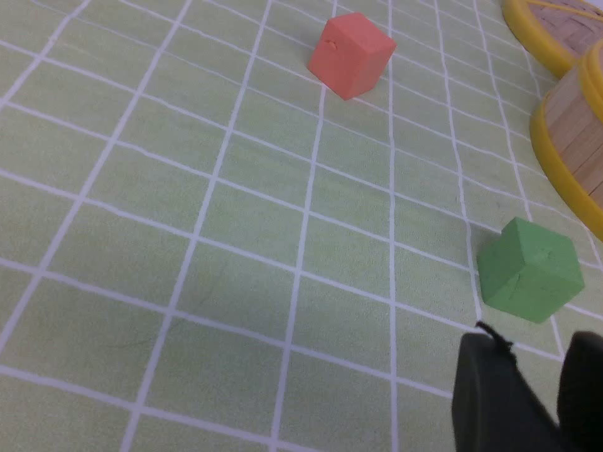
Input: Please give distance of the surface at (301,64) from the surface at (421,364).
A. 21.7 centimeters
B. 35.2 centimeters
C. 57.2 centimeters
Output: A
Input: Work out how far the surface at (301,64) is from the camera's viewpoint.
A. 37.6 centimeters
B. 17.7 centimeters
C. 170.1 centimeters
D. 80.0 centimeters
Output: A
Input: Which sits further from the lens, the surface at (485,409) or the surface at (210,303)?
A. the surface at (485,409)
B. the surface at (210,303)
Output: B
